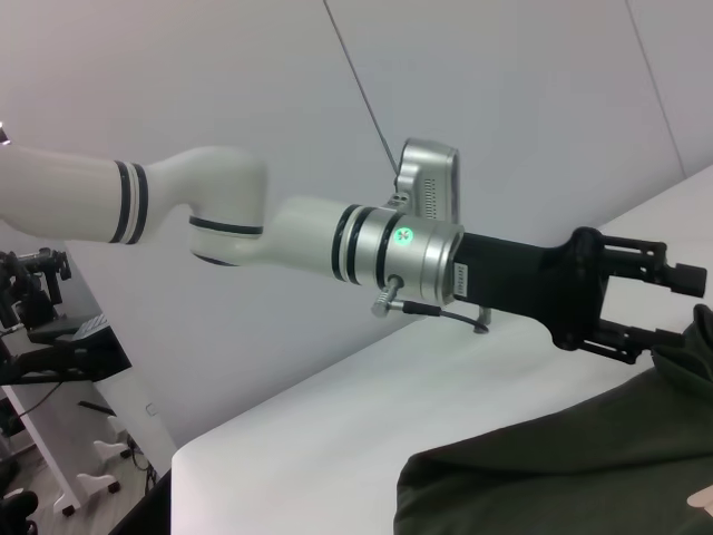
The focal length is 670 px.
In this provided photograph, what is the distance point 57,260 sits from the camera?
1958 mm

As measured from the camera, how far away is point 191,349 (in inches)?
32.45

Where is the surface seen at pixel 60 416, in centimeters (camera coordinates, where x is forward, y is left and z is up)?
(297.8, 132.2, -64.2)

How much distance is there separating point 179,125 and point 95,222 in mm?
336

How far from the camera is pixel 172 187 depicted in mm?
512

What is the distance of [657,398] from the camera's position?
442mm

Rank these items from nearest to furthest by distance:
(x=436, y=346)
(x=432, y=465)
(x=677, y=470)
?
(x=677, y=470) → (x=432, y=465) → (x=436, y=346)

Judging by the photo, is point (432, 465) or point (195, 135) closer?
point (432, 465)

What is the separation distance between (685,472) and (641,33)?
2.436ft

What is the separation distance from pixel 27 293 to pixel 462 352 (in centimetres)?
150.1

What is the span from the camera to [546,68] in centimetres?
90.8

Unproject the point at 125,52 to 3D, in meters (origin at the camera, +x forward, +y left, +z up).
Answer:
(0.770, 0.269, 0.245)

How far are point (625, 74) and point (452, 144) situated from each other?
0.889ft

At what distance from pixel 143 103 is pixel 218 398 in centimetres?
36.3

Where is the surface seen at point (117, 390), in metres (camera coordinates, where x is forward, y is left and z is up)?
(1.619, 0.585, -0.289)

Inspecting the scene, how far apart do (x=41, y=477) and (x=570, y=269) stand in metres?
3.603

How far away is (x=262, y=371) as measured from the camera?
848 mm

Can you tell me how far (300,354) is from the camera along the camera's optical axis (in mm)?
859

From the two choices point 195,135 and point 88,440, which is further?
point 88,440

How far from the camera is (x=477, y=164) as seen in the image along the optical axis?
0.898 meters

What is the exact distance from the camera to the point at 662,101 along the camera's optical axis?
3.144ft

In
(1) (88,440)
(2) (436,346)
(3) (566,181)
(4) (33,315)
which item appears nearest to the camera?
(2) (436,346)

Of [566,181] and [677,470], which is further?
[566,181]
